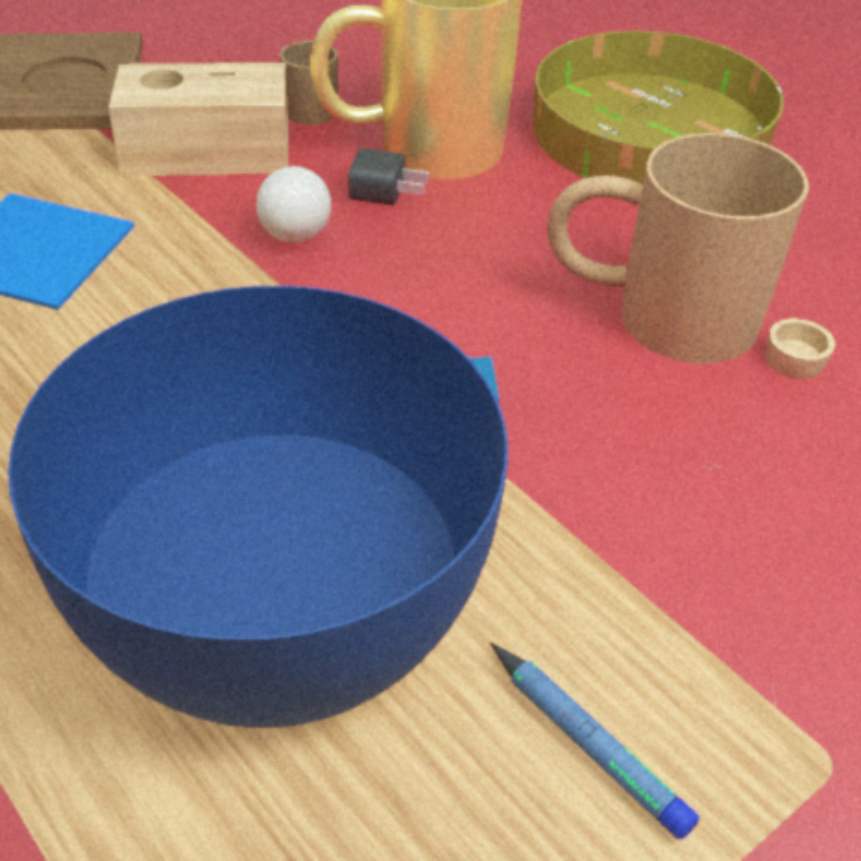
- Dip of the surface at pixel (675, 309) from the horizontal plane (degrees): 88 degrees
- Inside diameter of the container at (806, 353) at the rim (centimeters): 2.5 centimetres
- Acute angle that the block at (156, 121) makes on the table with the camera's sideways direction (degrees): 5 degrees
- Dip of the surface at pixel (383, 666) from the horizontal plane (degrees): 81 degrees
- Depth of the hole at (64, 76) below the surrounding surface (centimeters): 0.4 centimetres
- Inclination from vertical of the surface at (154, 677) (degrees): 8 degrees
